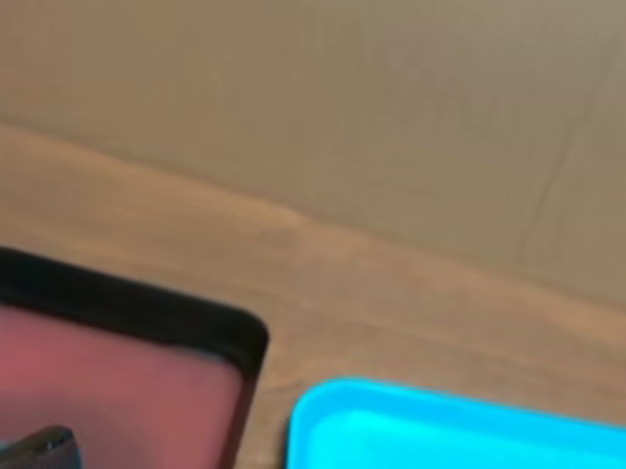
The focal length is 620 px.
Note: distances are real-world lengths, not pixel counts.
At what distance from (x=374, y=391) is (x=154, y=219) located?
0.26 meters

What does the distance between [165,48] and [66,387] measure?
356 mm

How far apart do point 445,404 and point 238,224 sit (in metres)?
0.27

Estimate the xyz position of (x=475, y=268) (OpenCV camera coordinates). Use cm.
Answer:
(16.7, 3.5, 62.3)

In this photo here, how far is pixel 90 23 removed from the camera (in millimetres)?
603

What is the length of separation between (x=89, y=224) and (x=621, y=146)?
482mm

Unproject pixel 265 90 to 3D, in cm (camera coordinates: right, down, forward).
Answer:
(-4.4, -13.6, 60.2)

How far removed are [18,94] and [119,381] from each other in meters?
0.39

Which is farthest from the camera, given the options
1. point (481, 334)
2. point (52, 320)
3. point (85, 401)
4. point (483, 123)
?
point (483, 123)

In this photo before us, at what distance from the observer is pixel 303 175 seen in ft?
2.07

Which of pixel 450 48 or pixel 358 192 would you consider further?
pixel 358 192

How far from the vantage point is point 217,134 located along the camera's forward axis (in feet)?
2.06

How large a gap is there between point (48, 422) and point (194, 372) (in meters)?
0.09

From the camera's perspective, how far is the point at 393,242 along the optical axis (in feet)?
2.06

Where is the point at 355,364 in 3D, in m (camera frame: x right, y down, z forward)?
(0.030, 0.092, 0.437)

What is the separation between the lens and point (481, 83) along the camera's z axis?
0.57m

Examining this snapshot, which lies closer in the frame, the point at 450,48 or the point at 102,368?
the point at 102,368

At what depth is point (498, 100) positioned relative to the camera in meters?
0.57

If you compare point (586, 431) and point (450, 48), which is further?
point (450, 48)

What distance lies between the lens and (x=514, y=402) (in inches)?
17.35

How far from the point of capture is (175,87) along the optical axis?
2.016 feet

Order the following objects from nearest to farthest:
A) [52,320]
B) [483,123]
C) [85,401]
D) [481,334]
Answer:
[85,401]
[52,320]
[481,334]
[483,123]

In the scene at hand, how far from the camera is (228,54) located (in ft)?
1.95
